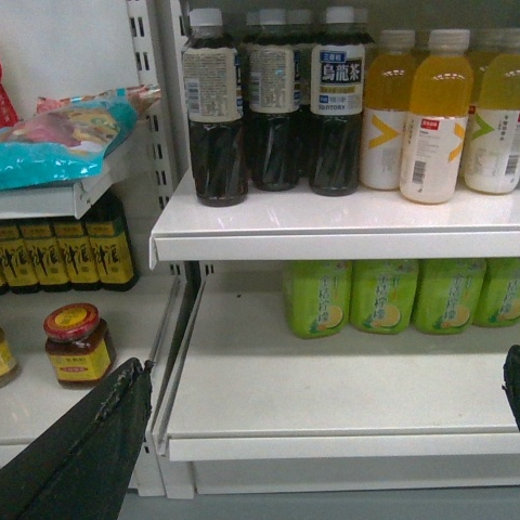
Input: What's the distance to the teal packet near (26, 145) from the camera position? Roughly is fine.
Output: 43 centimetres
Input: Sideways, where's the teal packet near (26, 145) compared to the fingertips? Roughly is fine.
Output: 26 centimetres left
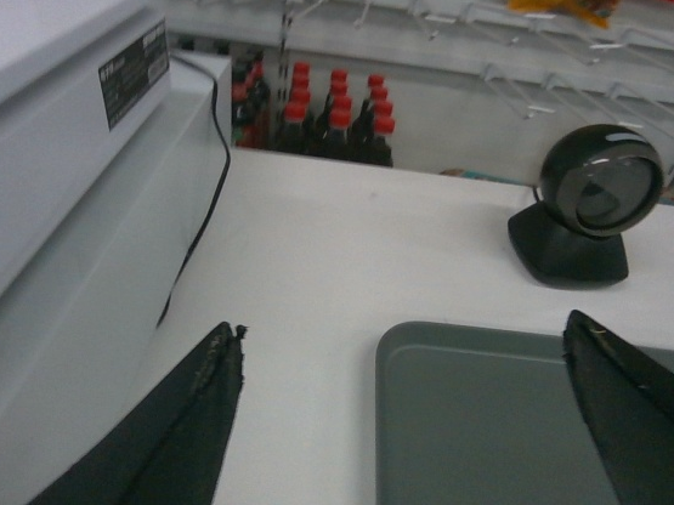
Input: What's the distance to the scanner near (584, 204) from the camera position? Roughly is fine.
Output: 41 centimetres
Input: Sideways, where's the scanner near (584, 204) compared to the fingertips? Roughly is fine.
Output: 19 centimetres right
